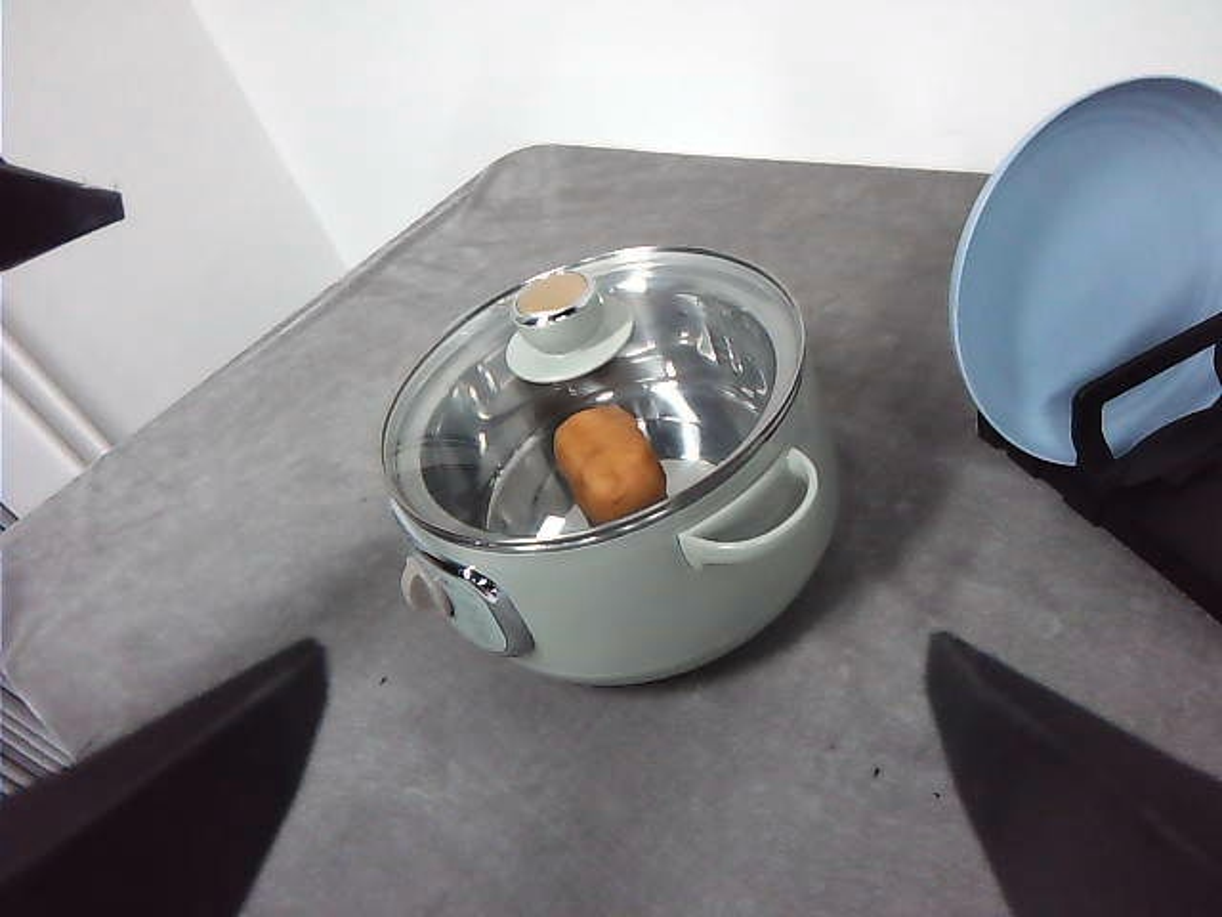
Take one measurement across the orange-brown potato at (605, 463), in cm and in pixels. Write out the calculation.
True span ≈ 5.2 cm
Edges: (568, 482), (648, 442)
Apparent span = sqrt((648 - 568)^2 + (482 - 442)^2) = 89 px
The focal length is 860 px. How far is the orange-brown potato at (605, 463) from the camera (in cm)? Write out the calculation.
Distance from the camera = focal length * true span / apparent span = 860 * 5.2 / 89 = 50.2 cm
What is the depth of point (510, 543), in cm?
40.0
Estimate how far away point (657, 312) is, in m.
0.53
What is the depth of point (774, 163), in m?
0.87
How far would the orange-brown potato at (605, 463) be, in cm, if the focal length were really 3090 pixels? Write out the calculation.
Distance from the camera = focal length * true span / apparent span = 3090 * 5.2 / 89 = 180.5 cm
